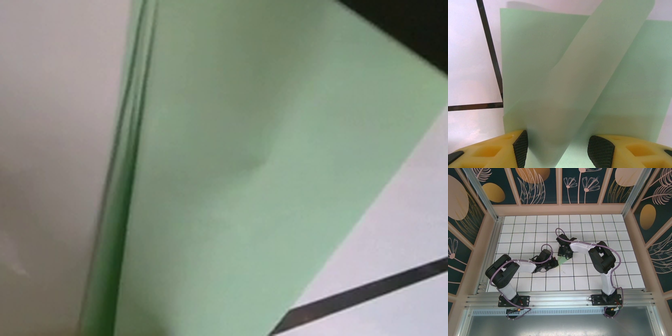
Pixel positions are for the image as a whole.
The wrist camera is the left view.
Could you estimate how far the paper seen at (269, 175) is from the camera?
around 11.7 cm
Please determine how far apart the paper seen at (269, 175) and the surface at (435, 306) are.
around 7.5 cm
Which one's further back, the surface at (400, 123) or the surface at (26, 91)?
the surface at (400, 123)
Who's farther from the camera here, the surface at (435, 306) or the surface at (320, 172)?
the surface at (435, 306)
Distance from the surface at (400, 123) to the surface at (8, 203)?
around 9.4 cm
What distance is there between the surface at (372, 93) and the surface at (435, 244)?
around 4.9 cm
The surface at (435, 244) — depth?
around 16.4 cm
